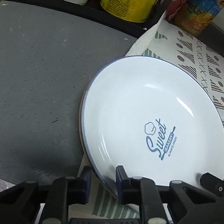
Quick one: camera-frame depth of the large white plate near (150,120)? 21.3 centimeters
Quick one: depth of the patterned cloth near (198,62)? 35.6 centimeters
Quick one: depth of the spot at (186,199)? 7.2 centimeters
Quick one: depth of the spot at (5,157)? 16.7 centimeters
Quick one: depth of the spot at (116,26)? 30.2 centimeters
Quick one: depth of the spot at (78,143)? 20.2 centimeters
